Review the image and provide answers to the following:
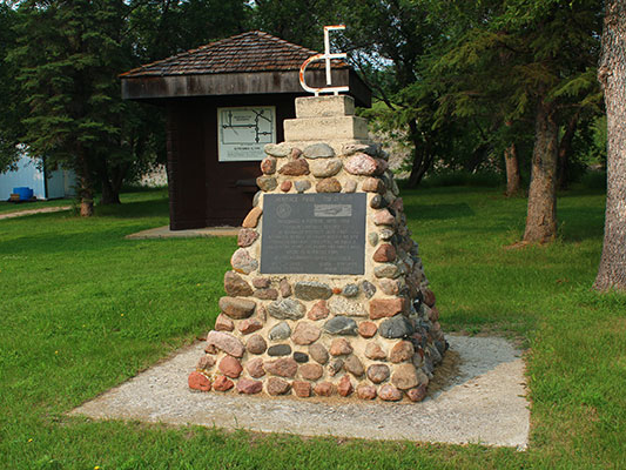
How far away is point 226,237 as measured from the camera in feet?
51.6

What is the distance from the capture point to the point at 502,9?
12289mm

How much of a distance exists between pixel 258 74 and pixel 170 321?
8991 millimetres

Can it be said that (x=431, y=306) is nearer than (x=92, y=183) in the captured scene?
Yes

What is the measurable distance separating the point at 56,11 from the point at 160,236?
31.5ft

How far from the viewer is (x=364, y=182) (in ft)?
18.0

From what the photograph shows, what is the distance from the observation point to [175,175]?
55.9ft

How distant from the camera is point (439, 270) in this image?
1069cm

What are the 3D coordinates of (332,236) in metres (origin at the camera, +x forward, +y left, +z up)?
(5.53, -0.15, -0.01)

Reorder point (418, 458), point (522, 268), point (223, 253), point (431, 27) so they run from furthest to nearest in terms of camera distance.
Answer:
1. point (431, 27)
2. point (223, 253)
3. point (522, 268)
4. point (418, 458)

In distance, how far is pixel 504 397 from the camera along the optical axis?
524 centimetres

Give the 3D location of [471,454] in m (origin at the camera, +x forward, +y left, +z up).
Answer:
(4.24, -0.92, -1.27)

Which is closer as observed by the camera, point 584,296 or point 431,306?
point 431,306

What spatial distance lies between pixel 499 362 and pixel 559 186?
23158mm

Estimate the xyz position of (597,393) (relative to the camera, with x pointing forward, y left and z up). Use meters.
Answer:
(5.12, -1.98, -1.10)

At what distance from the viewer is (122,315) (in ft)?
26.8

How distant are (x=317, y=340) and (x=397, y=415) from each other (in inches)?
33.5

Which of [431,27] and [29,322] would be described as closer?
[29,322]

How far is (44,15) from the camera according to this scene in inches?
851

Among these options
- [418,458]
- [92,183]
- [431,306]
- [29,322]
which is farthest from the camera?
[92,183]

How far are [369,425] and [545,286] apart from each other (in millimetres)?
5306

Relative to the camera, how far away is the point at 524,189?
2706cm

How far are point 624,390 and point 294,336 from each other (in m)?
2.38
